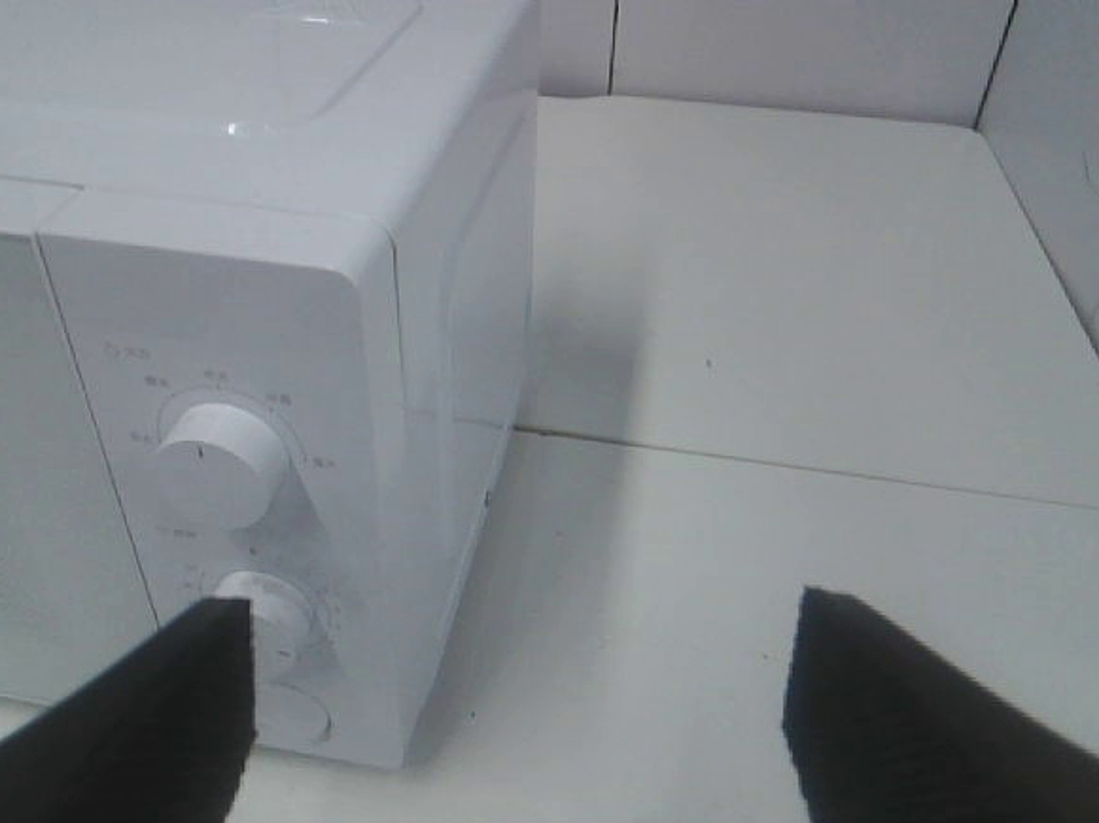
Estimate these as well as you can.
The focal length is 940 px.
The round button located at (222, 462) is approximately 3 cm in width.
The range from the camera to the microwave is 27 cm.
Seen from the camera, the round button located at (222, 462) lies at a depth of 28 cm.
